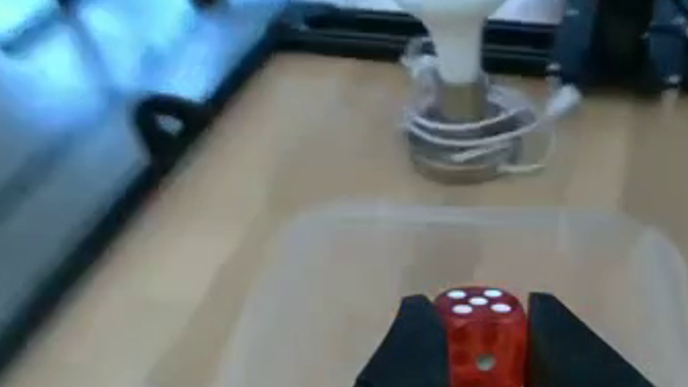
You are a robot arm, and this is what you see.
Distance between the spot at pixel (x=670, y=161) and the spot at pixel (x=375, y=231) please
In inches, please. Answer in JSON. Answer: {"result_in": 10.1}
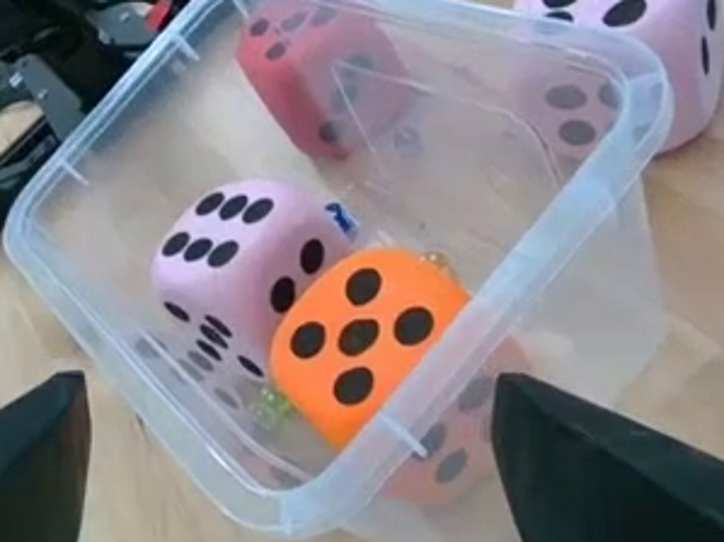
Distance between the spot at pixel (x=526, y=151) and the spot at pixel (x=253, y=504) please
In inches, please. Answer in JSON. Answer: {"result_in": 7.5}
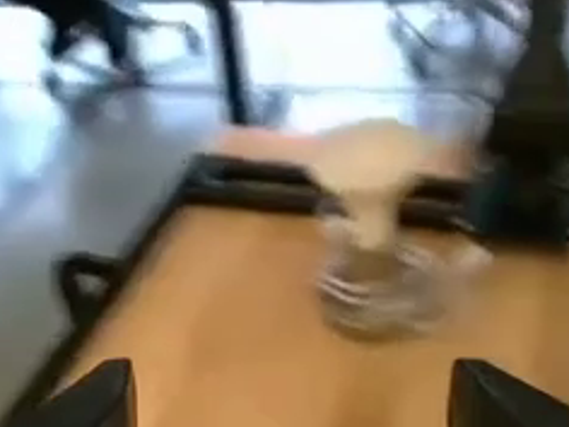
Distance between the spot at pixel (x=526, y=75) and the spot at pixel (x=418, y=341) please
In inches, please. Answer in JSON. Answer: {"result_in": 9.7}
